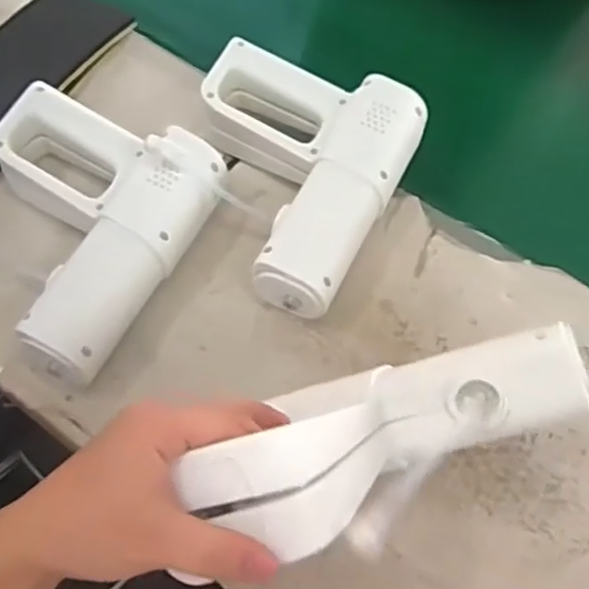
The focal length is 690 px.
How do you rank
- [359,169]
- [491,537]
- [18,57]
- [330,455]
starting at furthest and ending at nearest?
[18,57] > [359,169] > [491,537] > [330,455]

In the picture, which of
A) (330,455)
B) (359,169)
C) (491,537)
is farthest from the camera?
(359,169)

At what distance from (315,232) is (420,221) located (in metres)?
0.12

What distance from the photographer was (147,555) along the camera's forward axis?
309mm

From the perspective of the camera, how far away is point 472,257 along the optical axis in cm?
58.9

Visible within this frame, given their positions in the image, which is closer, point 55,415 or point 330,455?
point 330,455

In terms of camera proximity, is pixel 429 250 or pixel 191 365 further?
pixel 429 250

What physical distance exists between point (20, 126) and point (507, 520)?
1.596ft

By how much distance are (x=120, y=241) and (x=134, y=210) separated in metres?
0.03

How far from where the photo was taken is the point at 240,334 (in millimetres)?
544

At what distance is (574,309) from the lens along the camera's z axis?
0.56 m

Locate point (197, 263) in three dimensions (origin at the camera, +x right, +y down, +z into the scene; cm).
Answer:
(-8.0, -2.5, 56.4)

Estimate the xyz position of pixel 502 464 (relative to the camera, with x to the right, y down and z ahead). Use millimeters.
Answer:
(150, 123, 513)

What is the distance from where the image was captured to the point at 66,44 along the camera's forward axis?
0.73 meters

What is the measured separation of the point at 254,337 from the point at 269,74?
9.70 inches

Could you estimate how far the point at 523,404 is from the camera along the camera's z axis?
15.37 inches

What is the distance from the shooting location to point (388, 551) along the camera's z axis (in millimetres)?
471

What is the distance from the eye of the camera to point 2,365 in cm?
51.1

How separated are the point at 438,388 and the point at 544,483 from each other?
16.4 cm

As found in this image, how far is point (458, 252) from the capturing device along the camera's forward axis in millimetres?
589

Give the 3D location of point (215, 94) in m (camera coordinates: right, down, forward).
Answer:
(-0.067, -0.169, 0.588)

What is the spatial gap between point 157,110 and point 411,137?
248 mm

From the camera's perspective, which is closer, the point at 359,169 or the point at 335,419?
the point at 335,419
